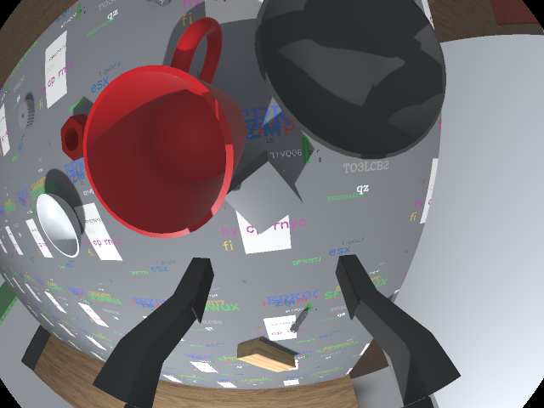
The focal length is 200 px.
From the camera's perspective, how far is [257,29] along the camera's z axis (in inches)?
3.26

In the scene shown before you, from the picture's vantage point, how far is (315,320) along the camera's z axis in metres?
0.276

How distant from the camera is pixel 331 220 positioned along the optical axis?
0.192 m

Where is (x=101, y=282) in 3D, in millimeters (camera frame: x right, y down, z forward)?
(-276, 127, 225)

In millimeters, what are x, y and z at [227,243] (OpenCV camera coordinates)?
(-45, 40, 197)

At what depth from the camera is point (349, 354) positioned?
0.381 meters

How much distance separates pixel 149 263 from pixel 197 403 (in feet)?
2.312

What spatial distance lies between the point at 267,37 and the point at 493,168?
1.722 ft

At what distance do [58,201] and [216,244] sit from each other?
202mm

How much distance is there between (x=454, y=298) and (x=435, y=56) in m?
0.643

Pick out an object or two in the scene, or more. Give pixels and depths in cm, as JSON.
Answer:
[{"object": "cube", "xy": [263, 193], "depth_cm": 13.3}, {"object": "nut", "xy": [72, 136], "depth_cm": 12.4}, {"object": "bowl", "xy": [353, 71], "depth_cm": 12.8}, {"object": "bolt", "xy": [298, 322], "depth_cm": 25.9}, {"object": "mug", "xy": [166, 141], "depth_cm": 14.5}, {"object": "block", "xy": [265, 356], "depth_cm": 27.6}]

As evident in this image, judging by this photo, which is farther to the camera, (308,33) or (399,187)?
(399,187)

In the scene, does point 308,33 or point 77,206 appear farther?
point 77,206

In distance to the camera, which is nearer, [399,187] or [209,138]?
[209,138]

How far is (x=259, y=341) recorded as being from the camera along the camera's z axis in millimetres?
294

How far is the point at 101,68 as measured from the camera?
108mm

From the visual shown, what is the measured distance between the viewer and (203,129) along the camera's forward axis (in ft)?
0.471

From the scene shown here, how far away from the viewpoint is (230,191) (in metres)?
0.131
